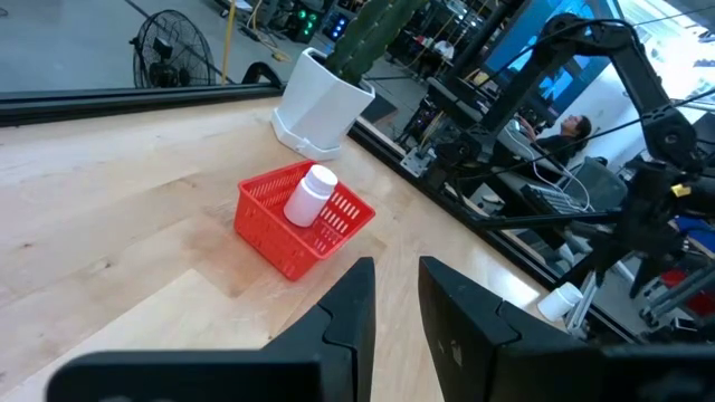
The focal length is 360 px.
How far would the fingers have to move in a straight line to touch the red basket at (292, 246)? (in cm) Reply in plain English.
Right now, the red basket at (292, 246) is 25.6 cm from the gripper tips.
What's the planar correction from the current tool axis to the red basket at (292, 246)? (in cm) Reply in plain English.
The in-plane displacement from the gripper axis to the red basket at (292, 246) amounts to 7.8 cm left and 10.3 cm down.
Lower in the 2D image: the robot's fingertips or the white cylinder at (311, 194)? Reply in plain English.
The robot's fingertips are lower in the 2D image.
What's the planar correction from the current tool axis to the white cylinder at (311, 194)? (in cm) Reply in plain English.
The alignment correction needed for the white cylinder at (311, 194) in the gripper frame is 6.8 cm left and 7.6 cm down.
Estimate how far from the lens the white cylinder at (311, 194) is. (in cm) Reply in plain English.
Looking through the camera, the white cylinder at (311, 194) is about 41.7 cm away.
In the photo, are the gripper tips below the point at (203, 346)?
No.
